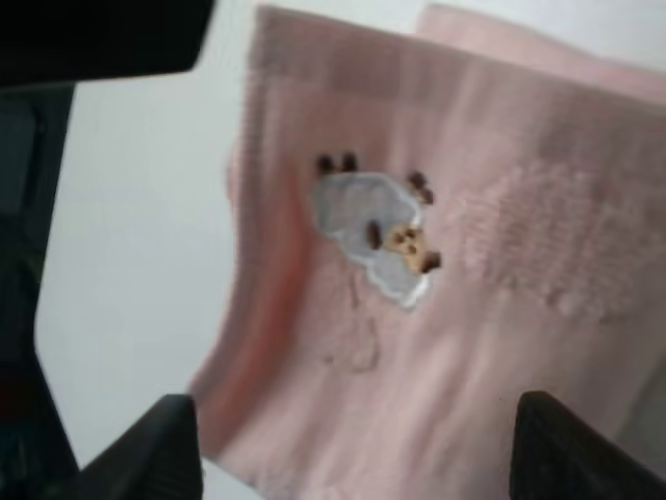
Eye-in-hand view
**Question:** I'm trying to figure out if the spot at pixel (482, 16) or the spot at pixel (130, 451) is closer to the camera. Which?
**Answer:** the spot at pixel (130, 451)

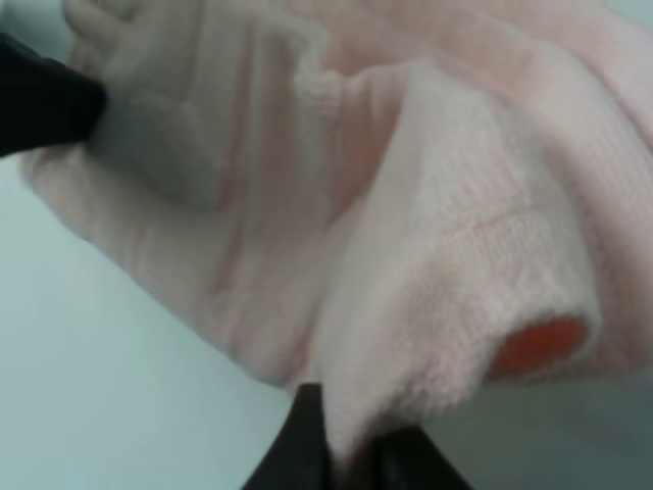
**Question:** I'm trying to figure out if the spot at pixel (155, 381) or the spot at pixel (586, 423) is closer to the camera. Which?
**Answer:** the spot at pixel (586, 423)

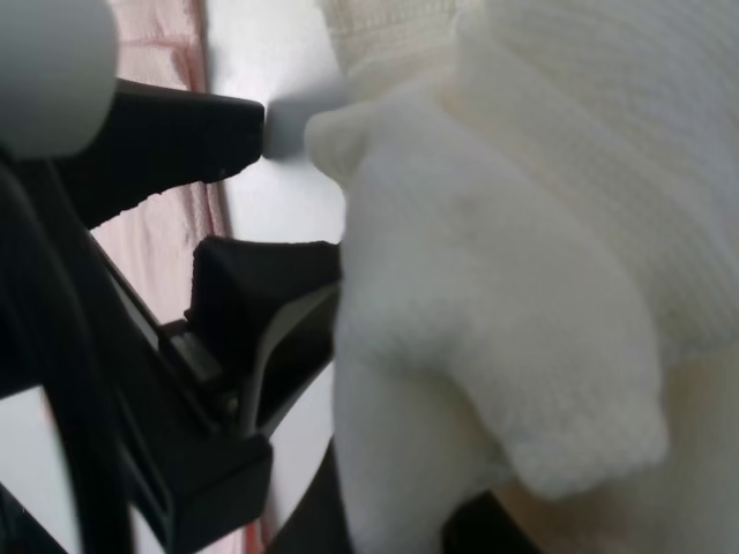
**Question:** I'm trying to figure out if the spot at pixel (168, 316) or the spot at pixel (255, 90) is closer to the camera. Which?
**Answer:** the spot at pixel (255, 90)

